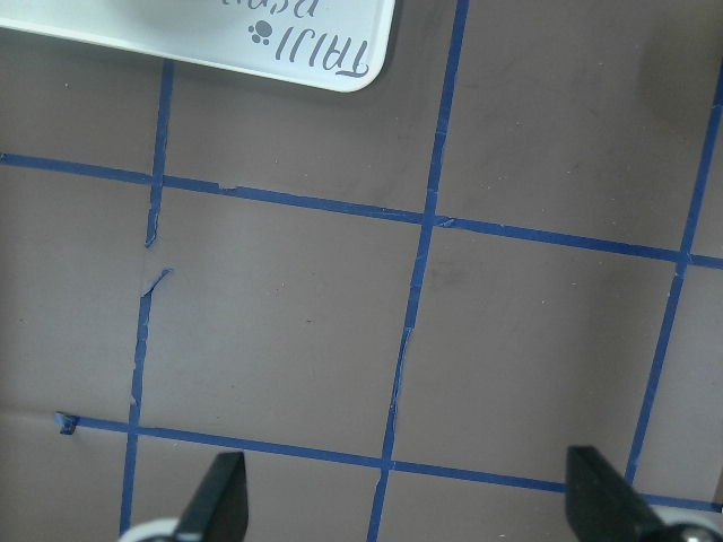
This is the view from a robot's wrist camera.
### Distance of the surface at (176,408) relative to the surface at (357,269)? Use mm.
218 mm.

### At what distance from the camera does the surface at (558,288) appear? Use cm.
48.6 cm.

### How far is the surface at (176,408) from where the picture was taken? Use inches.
19.7 in.

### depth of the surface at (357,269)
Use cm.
48.3 cm.

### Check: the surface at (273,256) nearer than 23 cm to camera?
No.

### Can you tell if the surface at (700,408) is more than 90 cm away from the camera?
No.

